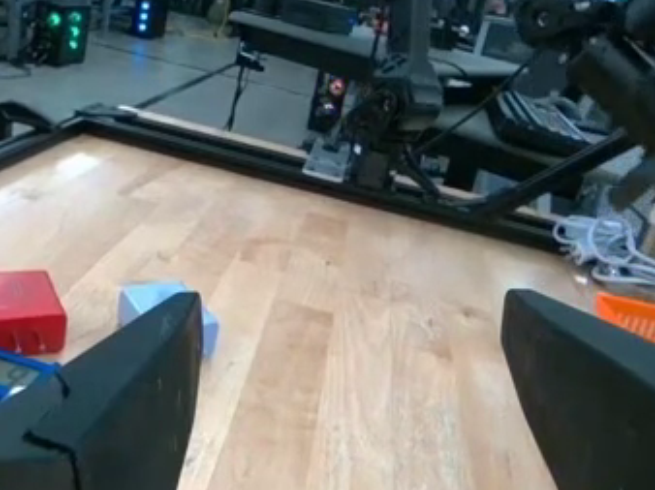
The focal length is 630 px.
For an observer opposite the camera and looking at it, does the red block at [18, 308] appear to the right of the light blue block at [134, 295]? Answer: Yes.
Sweeping your gaze from the left side of the picture, which of the light blue block at [134, 295] or the red block at [18, 308] would you notice earlier? Answer: The red block.
